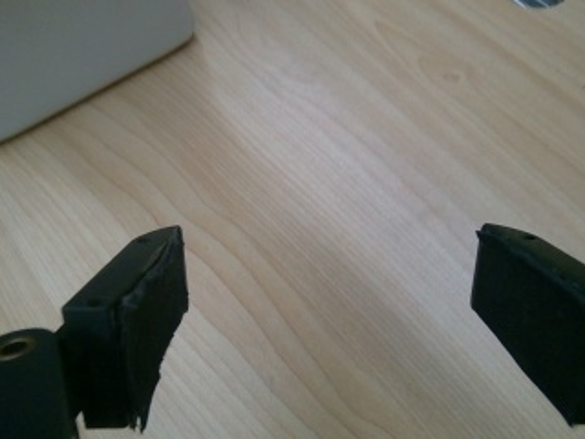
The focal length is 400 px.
**Question:** Where along the depth axis is point x=280, y=213, counting from the camera? Give it in metres. Format: JSON
**Answer:** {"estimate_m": 0.221}

**Question:** Check which of point x=125, y=293 and the box at x=28, y=55 is farther from the camera. Format: JSON
**Answer:** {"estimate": "box at x=28, y=55"}

**Question:** Could you check if point x=304, y=105 is closer to the camera than 0.1 m? Format: JSON
**Answer:** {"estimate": false}

**Question:** Where along the depth axis is point x=337, y=57, counting from the camera? Give it in metres. Format: JSON
**Answer:** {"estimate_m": 0.250}

**Question:** Distance of point x=580, y=138 from the lens? Give it in metres. Format: JSON
**Answer:** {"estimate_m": 0.221}

